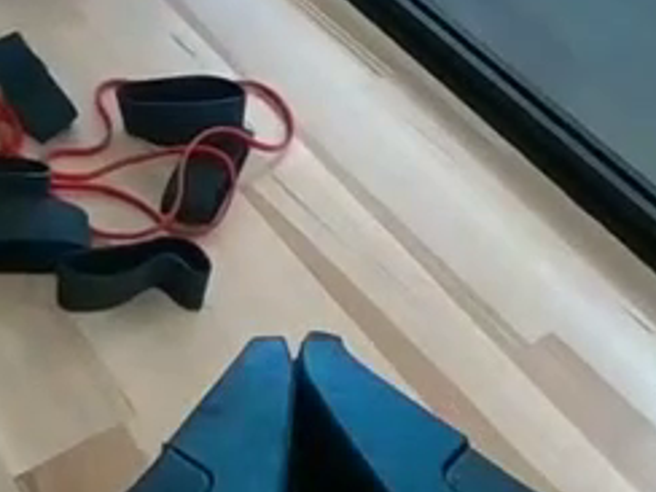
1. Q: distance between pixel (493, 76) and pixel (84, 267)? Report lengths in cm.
22.9cm
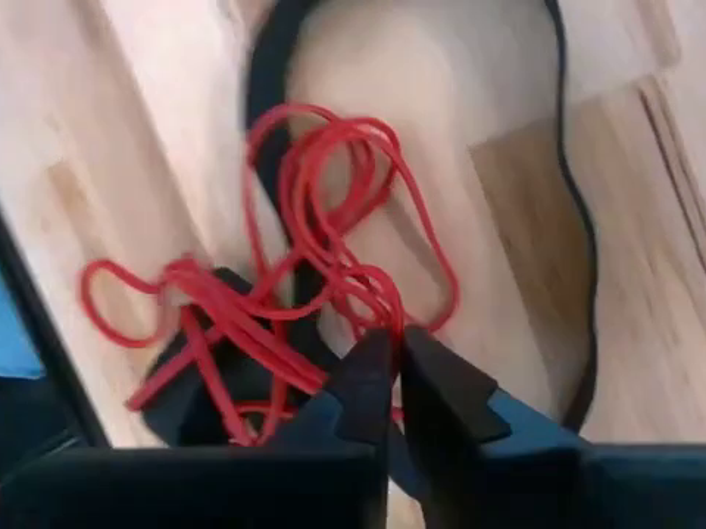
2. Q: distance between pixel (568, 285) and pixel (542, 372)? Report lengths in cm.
2.3cm
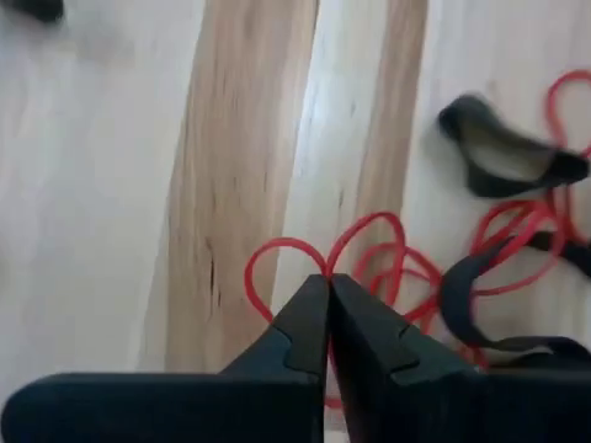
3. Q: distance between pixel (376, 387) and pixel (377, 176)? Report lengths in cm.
10.1cm
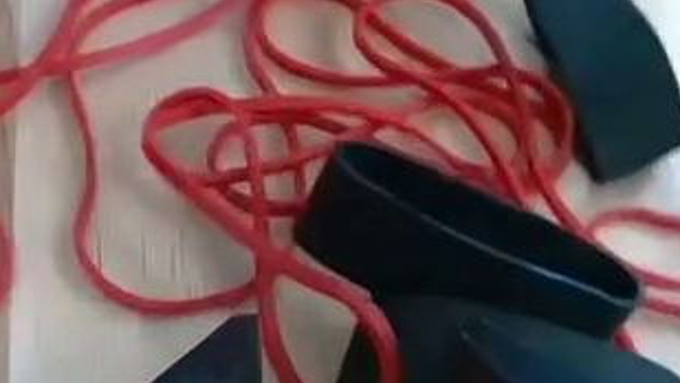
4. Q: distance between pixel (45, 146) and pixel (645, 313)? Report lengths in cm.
12.2cm
